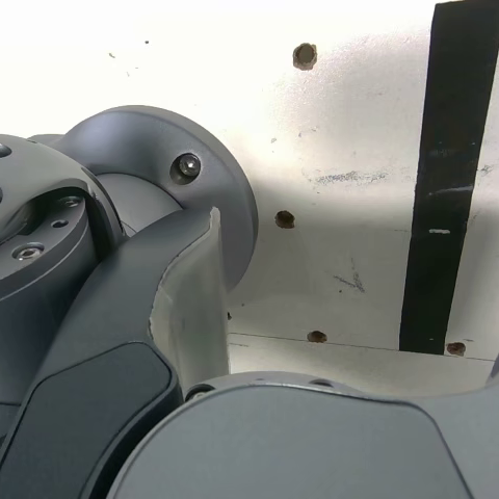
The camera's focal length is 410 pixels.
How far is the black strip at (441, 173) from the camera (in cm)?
14.1
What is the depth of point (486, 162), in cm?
14.5
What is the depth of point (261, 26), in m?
0.143
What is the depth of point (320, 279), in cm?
19.2
